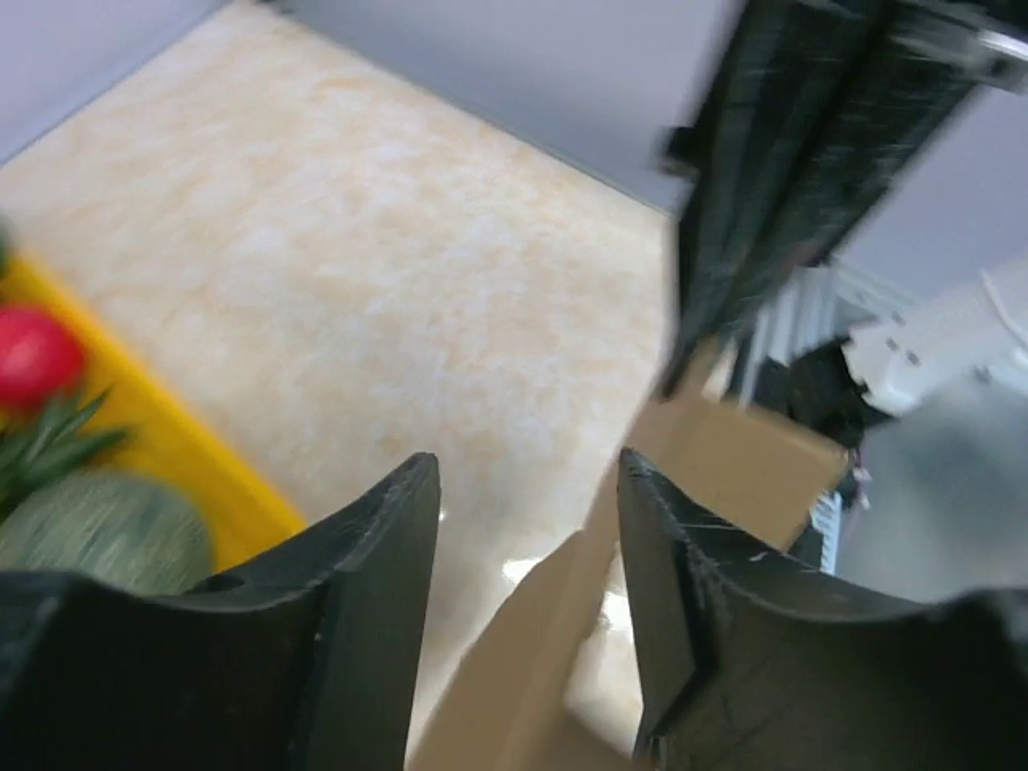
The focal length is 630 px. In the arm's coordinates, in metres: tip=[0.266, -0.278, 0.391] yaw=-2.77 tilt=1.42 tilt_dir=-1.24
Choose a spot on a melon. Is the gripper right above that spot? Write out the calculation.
Melon: at (122, 529)
Spot straight below the gripper: (405, 666)
Offset right in the image ≈ -0.170 m
Offset up in the image ≈ 0.048 m
Image right, in the arm's axes = (cos(yaw), sin(yaw)) = (cos(-2.77), sin(-2.77)) = (-0.932, -0.363)
Image up, in the arm's axes = (-sin(yaw), cos(yaw)) = (0.363, -0.932)
Move = offset right × image right + offset up × image up = -0.170 × (-0.932, -0.363) + 0.048 × (0.363, -0.932) = (0.176, 0.017) m
Goal = tip + move = (0.266, -0.278) + (0.176, 0.017) = (0.442, -0.261) m
Distance to move = √(0.176² + 0.017²) = 0.177 m
Lined up (within 0.02 m)? 0.177 ≥ 0.02, so no
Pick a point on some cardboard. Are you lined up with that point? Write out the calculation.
Cardboard: at (758, 469)
Spot straight below the gripper: (405, 666)
Offset right in the image ≈ 0.058 m
Offset up in the image ≈ 0.003 m
Image right, in the arm's axes = (cos(yaw), sin(yaw)) = (cos(-2.77), sin(-2.77)) = (-0.932, -0.363)
Image up, in the arm's axes = (-sin(yaw), cos(yaw)) = (0.363, -0.932)
Move = offset right × image right + offset up × image up = 0.058 × (-0.932, -0.363) + 0.003 × (0.363, -0.932) = (-0.053, -0.024) m
Goal = tip + move = (0.266, -0.278) + (-0.053, -0.024) = (0.213, -0.302) m
Distance to move = √((-0.053)² + (-0.024)²) = 0.058 m
Lined up (within 0.02 m)? 0.058 ≥ 0.02, so no
